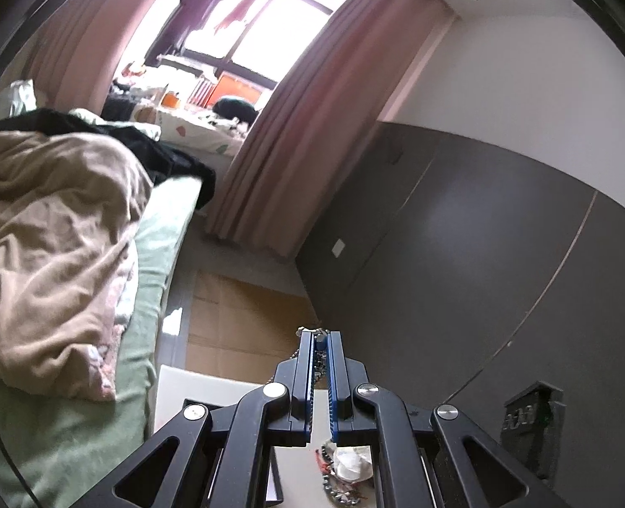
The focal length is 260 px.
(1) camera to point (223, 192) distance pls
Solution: 1403mm.
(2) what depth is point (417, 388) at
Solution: 737mm.
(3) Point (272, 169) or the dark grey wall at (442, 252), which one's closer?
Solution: The dark grey wall at (442, 252).
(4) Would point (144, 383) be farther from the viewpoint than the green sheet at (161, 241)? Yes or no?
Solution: No.
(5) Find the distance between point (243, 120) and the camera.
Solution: 1433mm.
